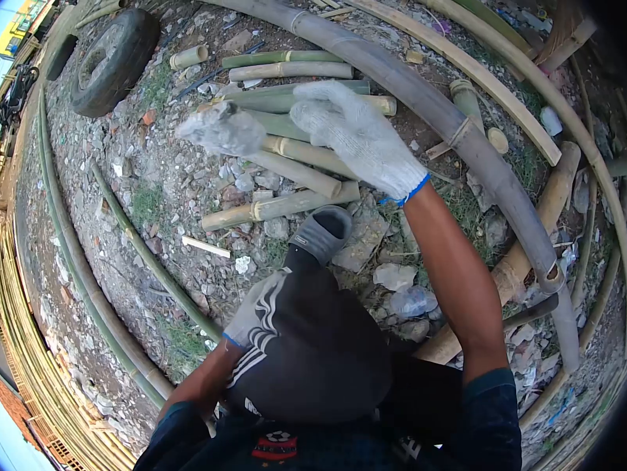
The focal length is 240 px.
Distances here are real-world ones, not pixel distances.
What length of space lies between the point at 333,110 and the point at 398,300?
0.47 m

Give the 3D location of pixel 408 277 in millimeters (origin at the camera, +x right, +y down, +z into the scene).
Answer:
(232, 101, 552)

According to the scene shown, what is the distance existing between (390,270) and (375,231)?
0.10 m

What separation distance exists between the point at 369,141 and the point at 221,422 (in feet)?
1.47

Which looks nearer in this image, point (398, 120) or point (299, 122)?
point (299, 122)

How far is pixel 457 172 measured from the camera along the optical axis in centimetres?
51.3

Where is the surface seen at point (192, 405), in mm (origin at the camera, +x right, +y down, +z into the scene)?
(-176, 262, 265)

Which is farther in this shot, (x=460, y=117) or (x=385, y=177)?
(x=460, y=117)

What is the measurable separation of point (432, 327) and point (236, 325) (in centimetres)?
47.7

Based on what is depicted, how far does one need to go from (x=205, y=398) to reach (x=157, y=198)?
2.063 ft

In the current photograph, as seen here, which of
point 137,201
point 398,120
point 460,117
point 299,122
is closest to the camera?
point 299,122

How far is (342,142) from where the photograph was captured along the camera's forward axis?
0.21 meters

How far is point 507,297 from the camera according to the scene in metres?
0.43

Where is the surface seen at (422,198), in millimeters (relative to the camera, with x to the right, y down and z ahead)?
(113, -37, 228)

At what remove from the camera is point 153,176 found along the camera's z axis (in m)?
0.66

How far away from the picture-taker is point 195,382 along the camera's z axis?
29.3 centimetres

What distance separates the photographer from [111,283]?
0.72 metres

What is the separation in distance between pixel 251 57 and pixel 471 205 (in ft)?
2.33

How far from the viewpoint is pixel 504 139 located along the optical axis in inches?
17.21

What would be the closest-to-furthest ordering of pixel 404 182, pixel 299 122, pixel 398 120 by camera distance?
pixel 299 122, pixel 404 182, pixel 398 120

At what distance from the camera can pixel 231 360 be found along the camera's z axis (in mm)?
341

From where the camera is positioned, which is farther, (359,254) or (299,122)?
(359,254)

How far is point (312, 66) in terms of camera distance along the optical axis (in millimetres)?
503
